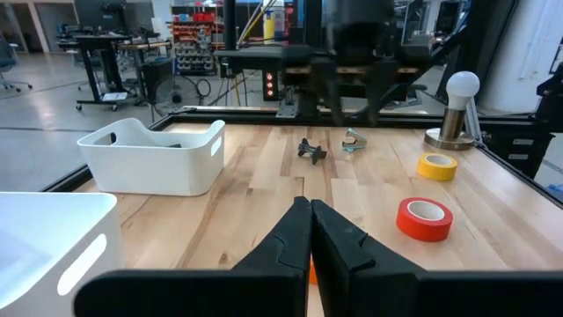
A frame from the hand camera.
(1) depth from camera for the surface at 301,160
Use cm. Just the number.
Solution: 58.0
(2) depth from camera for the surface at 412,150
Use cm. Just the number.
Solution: 63.4
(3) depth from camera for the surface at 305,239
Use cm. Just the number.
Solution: 7.1
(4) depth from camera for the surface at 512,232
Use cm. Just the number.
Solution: 38.6
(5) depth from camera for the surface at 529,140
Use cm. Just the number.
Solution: 80.9
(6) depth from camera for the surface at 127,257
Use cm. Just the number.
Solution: 32.6
